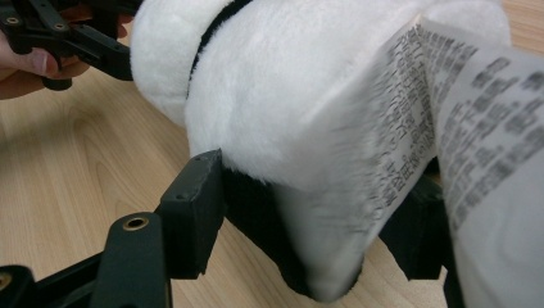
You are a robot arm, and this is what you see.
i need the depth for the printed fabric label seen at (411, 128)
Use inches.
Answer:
3.2 inches or so.
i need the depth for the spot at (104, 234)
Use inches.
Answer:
8.7 inches or so.
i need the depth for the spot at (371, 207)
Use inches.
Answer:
3.3 inches or so.
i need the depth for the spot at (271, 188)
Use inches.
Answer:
3.9 inches or so.
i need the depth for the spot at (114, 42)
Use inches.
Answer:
7.1 inches or so.
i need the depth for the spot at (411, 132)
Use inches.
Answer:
3.2 inches or so.
